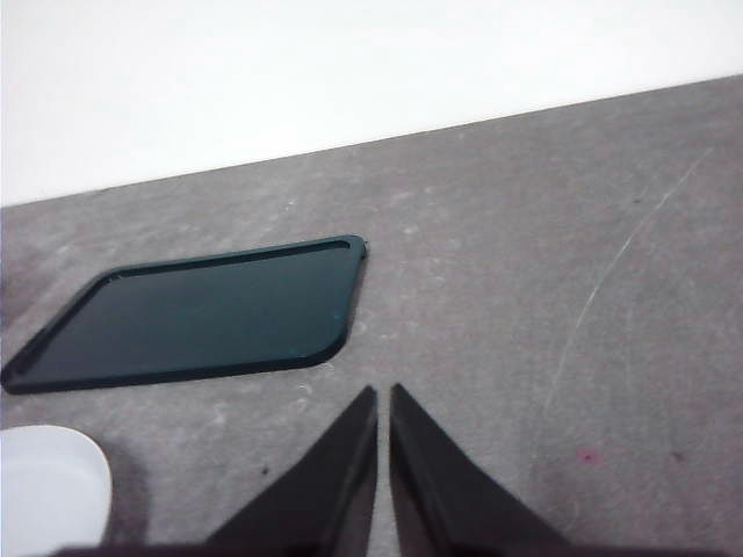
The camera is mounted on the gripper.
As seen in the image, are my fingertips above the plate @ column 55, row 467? Yes.
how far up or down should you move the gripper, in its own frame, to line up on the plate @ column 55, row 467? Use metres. Around 0.135 m down, I think.
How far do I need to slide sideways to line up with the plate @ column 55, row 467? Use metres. 0.184 m to the left.
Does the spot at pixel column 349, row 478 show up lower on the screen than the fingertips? Yes.
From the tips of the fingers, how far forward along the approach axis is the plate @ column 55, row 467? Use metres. 0.133 m from the fingertips.
